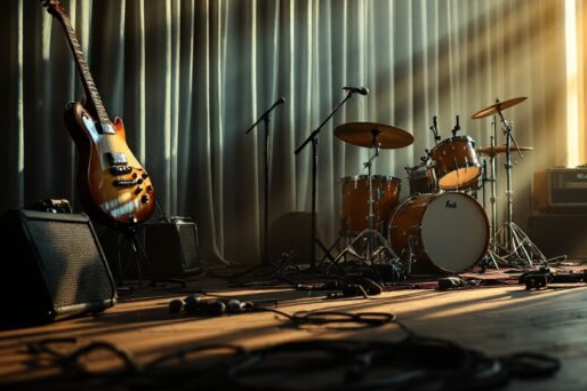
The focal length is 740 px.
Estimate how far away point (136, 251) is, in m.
3.966
